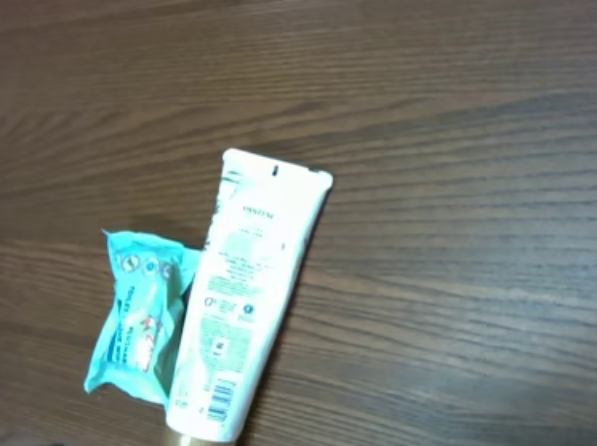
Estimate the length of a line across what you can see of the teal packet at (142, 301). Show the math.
Physical size ≈ 11.7 cm
Opposite edges: (126, 392), (154, 235)
Size in pixels = √((154 - 126)² + (392 - 235)²) = 159 px
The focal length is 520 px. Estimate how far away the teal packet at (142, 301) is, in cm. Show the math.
Depth = focal length × physical size / size in pixels = 520 × 11.7 / 159 = 38.3 cm
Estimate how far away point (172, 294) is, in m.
0.361
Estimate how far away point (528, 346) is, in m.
0.298
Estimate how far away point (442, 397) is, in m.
0.313
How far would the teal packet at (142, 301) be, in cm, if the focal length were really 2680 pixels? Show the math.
Depth = focal length × physical size / size in pixels = 2680 × 11.7 / 159 = 197.2 cm
